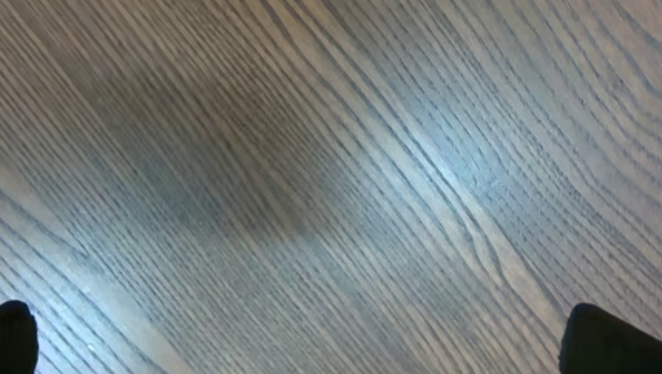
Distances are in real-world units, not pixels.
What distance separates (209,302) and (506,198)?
0.497ft

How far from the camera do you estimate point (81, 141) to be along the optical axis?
0.22m

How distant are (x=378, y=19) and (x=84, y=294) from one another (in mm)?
191

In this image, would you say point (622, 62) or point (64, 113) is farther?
point (622, 62)

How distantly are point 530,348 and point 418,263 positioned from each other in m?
0.07

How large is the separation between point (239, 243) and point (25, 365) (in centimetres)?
15.6

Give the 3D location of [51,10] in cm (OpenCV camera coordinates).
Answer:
(-12.5, -7.9, 21.1)

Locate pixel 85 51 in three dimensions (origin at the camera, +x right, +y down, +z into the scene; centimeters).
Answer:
(-11.1, -6.1, 21.5)

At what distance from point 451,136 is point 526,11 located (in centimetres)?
6.6

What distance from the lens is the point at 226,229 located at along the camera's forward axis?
23.7 centimetres

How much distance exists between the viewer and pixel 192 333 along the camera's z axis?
24.5 centimetres

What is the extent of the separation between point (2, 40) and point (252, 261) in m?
0.15

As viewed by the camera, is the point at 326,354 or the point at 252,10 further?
the point at 326,354

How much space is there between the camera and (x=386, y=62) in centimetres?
23.0

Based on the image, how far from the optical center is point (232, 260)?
0.24 meters

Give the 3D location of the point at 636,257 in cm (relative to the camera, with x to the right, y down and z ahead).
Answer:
(14.9, 3.4, 25.9)

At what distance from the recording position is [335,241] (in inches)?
9.57

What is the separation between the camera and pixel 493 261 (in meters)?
0.25

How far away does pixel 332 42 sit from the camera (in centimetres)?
22.5

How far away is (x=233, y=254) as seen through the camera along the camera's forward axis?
0.24 meters

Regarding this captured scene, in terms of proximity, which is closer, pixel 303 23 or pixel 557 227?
pixel 303 23
